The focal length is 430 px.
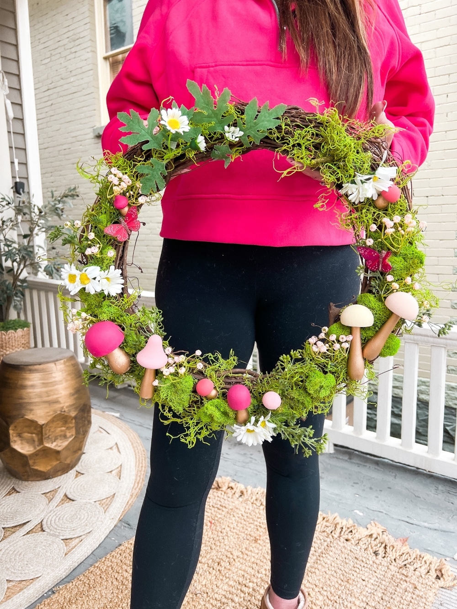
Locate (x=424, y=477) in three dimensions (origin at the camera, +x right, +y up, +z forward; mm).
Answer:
(754, -666, 1671)

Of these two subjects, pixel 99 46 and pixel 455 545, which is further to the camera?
pixel 99 46

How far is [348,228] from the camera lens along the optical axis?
0.67m

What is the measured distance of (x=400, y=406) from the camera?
3.27 m

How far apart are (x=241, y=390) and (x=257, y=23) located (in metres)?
0.53

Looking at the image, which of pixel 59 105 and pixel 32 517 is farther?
pixel 59 105

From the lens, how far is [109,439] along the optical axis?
1.91m

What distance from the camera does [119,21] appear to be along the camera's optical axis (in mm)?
4301

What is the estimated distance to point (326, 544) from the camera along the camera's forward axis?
127cm

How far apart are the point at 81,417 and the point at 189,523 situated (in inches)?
42.1

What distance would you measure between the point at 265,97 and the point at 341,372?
417mm

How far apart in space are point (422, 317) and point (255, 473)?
1.23m

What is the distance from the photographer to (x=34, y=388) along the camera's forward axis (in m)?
1.53

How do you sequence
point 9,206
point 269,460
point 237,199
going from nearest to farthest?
1. point 237,199
2. point 269,460
3. point 9,206

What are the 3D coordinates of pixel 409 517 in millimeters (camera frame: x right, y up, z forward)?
(598, -705, 1438)

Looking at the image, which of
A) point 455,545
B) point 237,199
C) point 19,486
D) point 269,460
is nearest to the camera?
point 237,199

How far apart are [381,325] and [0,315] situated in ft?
8.51

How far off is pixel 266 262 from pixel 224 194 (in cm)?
12

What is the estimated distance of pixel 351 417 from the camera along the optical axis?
108 inches

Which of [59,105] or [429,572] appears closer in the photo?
[429,572]

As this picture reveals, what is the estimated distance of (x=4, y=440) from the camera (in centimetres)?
152

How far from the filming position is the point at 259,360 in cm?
77

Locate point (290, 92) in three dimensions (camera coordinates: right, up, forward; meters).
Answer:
(0.09, 0.31, 0.63)
